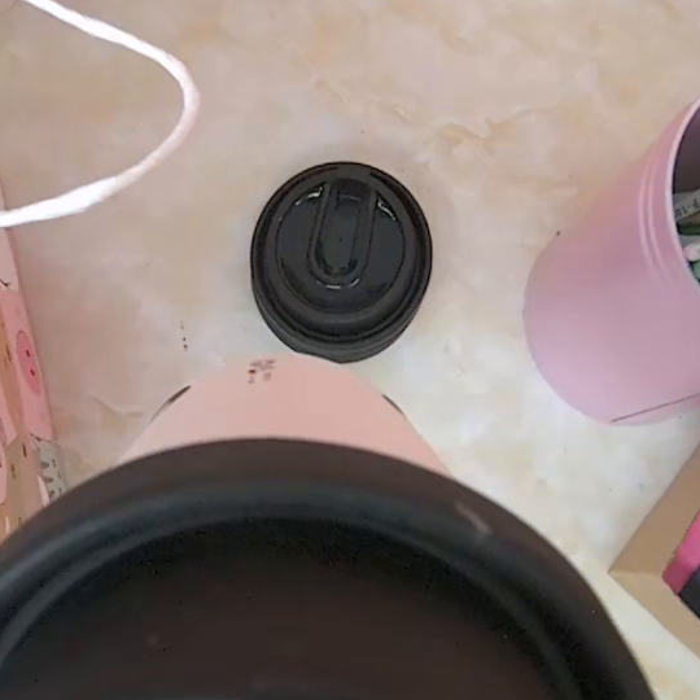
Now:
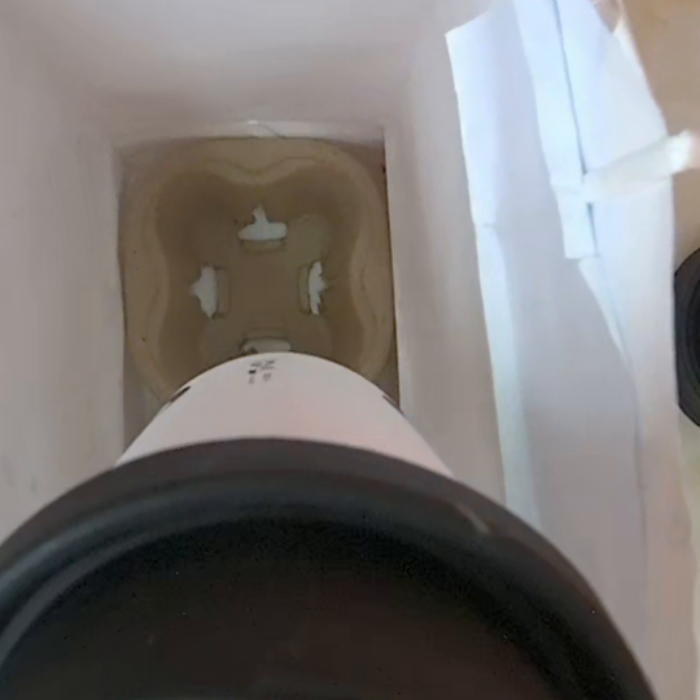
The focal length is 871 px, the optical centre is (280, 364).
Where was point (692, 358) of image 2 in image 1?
[268, 305]
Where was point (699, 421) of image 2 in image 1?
[295, 348]
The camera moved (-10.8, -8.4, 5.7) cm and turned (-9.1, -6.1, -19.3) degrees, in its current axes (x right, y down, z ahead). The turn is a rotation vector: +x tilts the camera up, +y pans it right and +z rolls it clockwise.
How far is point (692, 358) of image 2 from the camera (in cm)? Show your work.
Match in image 1: (268, 305)
Lens distortion: small
Corrected for the turn = (268, 305) rotated by (9.1, 6.1, 19.3) degrees = (405, 180)
Parallax in x = 405 - 692 = -287 px
Pixels from centre = 405 - 280 = 125 px
Depth = (focal length × move right - pixels from centre × move ahead) / parallax = (871 × (-10.8) - 125 × 5.7) / (-287) = (-9406.8 - 712.5) / (-287) = -10119.3 / (-287) = 35.3 cm
